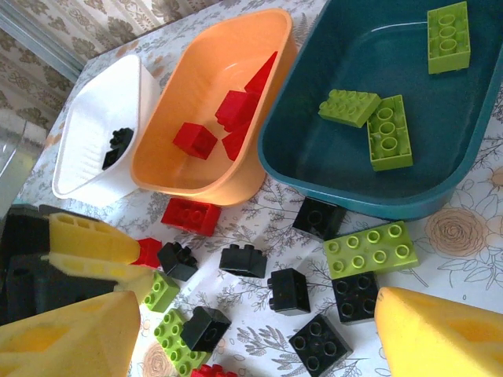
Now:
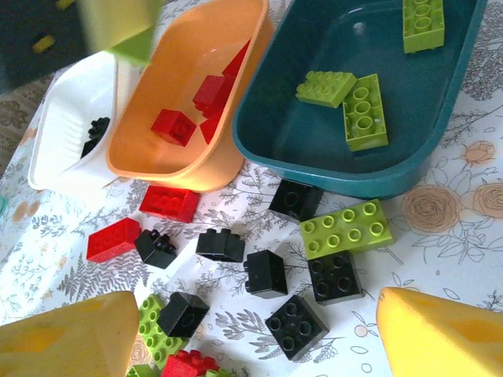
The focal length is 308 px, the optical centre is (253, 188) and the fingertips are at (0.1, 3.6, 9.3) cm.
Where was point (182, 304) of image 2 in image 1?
[206, 319]
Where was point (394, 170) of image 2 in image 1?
[424, 196]
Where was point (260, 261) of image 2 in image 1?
[284, 279]
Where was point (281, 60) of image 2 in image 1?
[305, 78]
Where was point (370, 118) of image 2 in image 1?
[395, 140]
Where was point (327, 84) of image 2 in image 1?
[351, 104]
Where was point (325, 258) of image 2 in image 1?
[350, 279]
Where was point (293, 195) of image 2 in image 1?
[317, 213]
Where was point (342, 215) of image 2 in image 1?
[367, 236]
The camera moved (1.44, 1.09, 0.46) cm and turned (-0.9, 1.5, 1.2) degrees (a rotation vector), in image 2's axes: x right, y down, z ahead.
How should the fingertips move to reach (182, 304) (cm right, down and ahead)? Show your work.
Same point in image 1: (206, 319)
Lens distortion: small
Without the rotation = (206, 319) rotated by (0.9, -1.5, -1.2) degrees = (201, 315)
Parallax in x = 201 − 182 = 19 px
Pixels from centre = 201 − 253 = -52 px
Depth = (focal length × move right − pixels from centre × move ahead) ÷ parallax = (308 × 1.44 − (-52) × 0.46) ÷ 19 = (443.52 − (-23.92)) ÷ 19 = 467.44 ÷ 19 = 24.6 cm
Right of the camera = (x − centre x) × depth ÷ focal length = (182 − 253) × 24.6 ÷ 308 = -5.7 cm
Down from the camera = (y − centre y) × depth ÷ focal length = (304 − 188) × 24.6 ÷ 308 = 9.3 cm
Offset = (right, down, depth) − fingertips = (-5.7, 9.3, 24.6) − (0.1, 3.6, 9.3) = (-5.8, 5.7, 15.3) cm
If I closed now, would that point be between the fingertips? no
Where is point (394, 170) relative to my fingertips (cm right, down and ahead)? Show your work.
Same point in image 1: (424, 196)
Lens distortion: small
Without the rotation = (424, 196) rotated by (0.9, -1.5, -1.2) degrees = (414, 188)
Parallax in x = 414 − 394 = 20 px
Pixels from centre = 414 − 253 = 161 px
Depth = (focal length × move right − pixels from centre × move ahead) ÷ parallax = (308 × 1.44 − 161 × 0.46) ÷ 20 = (443.52 − 74.06) ÷ 20 = 369.46 ÷ 20 = 18.5 cm
Right of the camera = (x − centre x) × depth ÷ focal length = (394 − 253) × 18.5 ÷ 308 = 8.5 cm
Down from the camera = (y − centre y) × depth ÷ focal length = (170 − 188) × 18.5 ÷ 308 = -1.1 cm
Offset = (right, down, depth) − fingertips = (8.5, -1.1, 18.5) − (0.1, 3.6, 9.3) = (8.4, -4.7, 9.2) cm
If I closed now, would that point be between the fingertips? no
